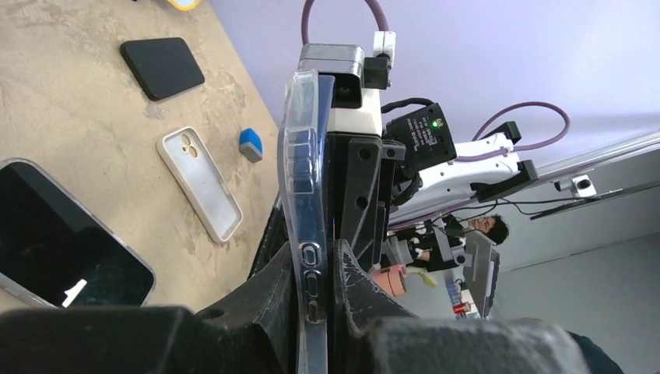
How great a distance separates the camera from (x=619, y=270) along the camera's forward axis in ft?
9.70

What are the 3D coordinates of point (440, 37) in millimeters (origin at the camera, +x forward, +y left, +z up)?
(689, -218, 315)

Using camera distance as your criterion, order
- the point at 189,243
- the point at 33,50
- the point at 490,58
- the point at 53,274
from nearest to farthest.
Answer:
the point at 53,274 < the point at 33,50 < the point at 189,243 < the point at 490,58

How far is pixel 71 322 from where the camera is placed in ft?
0.10

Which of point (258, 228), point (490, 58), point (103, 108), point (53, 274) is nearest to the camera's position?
point (53, 274)

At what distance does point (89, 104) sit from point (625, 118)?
3.326 feet

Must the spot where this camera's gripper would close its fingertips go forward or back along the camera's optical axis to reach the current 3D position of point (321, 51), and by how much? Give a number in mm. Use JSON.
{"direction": "forward", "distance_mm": 65}

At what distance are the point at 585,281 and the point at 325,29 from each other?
344.2 centimetres

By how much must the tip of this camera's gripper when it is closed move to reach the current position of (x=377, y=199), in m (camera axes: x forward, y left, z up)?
(0.092, -0.038, 0.018)

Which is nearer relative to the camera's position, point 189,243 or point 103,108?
point 103,108

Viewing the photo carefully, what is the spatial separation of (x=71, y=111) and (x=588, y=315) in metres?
3.64

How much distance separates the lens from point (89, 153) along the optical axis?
30.2 cm

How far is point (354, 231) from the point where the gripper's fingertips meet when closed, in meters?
0.07

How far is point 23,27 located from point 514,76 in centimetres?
80.0

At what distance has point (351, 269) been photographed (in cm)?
10.4

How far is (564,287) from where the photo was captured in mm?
3019

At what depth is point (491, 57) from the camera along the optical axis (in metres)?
0.70

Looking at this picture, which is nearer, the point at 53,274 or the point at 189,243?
the point at 53,274

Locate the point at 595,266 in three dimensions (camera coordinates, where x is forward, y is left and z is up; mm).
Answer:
(3046, -2402, -705)

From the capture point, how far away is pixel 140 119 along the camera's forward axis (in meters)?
0.38

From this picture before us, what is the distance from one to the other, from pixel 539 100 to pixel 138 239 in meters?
0.82

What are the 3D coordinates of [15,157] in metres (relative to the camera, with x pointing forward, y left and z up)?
(0.246, 0.237, 0.024)

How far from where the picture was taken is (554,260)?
10.580 feet

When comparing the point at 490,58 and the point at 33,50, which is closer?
the point at 33,50

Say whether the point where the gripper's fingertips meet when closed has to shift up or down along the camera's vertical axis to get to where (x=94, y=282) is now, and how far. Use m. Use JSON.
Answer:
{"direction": "down", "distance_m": 0.048}

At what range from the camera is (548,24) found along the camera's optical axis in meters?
0.67

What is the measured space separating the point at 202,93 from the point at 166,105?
0.10 m
